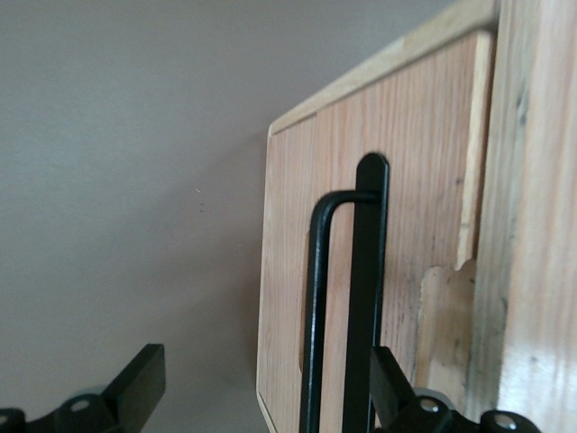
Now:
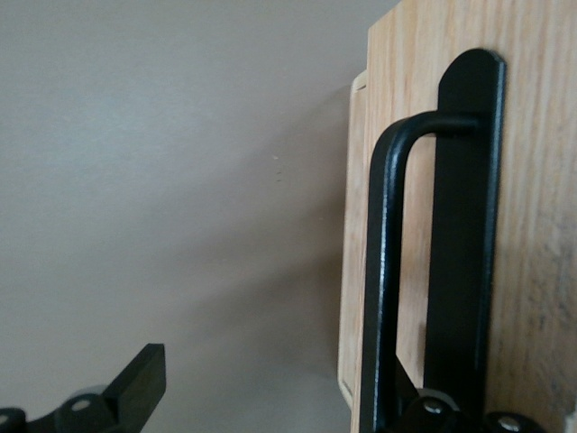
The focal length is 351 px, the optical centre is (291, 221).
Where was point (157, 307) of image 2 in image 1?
[81, 326]
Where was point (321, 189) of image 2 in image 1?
[240, 219]
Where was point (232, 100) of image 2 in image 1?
[159, 140]
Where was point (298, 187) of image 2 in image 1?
[219, 216]
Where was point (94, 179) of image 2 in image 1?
[22, 207]
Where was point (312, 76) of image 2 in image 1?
[232, 121]
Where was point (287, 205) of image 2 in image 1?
[208, 232]
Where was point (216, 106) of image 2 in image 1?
[144, 145]
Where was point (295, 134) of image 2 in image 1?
[216, 171]
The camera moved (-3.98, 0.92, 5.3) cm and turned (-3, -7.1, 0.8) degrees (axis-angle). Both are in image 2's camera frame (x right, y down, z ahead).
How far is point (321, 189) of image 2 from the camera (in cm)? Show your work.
In image 1: (240, 219)
Lens distortion: small
With the camera's turn undone = (240, 219) rotated by (3, 7.1, -0.8) degrees = (284, 201)
Parallax in x = 284 - 321 = -37 px
Pixels from centre = 284 - 291 = -7 px
Depth = (focal length * move right - pixels from centre * move ahead) / parallax = (351 * (-3.98) - (-7) * 5.3) / (-37) = (-1396.98 - (-37.1)) / (-37) = -1359.88 / (-37) = 36.8 cm
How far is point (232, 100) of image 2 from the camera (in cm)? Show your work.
In image 1: (159, 140)
Lens distortion: small
With the camera's turn undone = (159, 140) rotated by (3, 7.1, -0.8) degrees = (204, 125)
Parallax in x = 204 - 232 = -28 px
Pixels from centre = 204 - 291 = -87 px
Depth = (focal length * move right - pixels from centre * move ahead) / parallax = (351 * (-3.98) - (-87) * 5.3) / (-28) = (-1396.98 - (-461.1)) / (-28) = -935.88 / (-28) = 33.4 cm
